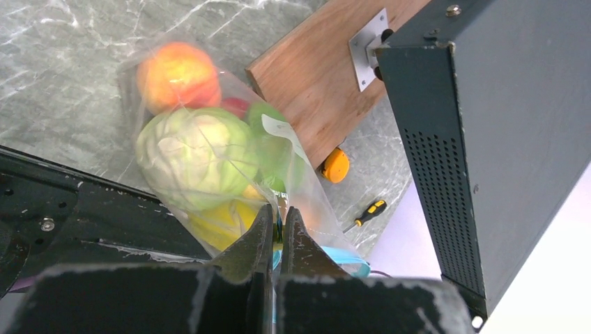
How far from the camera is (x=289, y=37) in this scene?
0.389 meters

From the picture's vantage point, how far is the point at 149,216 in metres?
0.362

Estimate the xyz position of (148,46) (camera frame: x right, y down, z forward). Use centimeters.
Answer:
(-14.4, -12.0, 29.3)

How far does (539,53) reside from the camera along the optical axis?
7.09 inches

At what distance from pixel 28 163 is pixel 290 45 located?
12.07 inches

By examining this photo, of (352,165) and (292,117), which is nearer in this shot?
(292,117)

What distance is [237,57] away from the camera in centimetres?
36.3

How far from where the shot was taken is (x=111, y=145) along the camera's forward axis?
30.5 centimetres

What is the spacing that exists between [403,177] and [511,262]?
586 millimetres

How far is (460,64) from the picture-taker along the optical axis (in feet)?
0.439

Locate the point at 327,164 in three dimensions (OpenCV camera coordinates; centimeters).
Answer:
(5.9, -0.8, 55.0)

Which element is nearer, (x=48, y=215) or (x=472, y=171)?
(x=472, y=171)

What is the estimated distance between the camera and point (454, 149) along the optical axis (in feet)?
0.551

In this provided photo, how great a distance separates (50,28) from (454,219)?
34.8 centimetres

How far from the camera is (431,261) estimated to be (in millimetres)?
813

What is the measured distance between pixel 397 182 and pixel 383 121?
24.6 cm

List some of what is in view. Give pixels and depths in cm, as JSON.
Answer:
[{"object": "screwdriver", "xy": [369, 212], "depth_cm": 75.7}, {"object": "green cabbage ball", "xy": [196, 156], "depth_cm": 20.6}]

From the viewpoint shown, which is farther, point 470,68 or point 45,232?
point 45,232
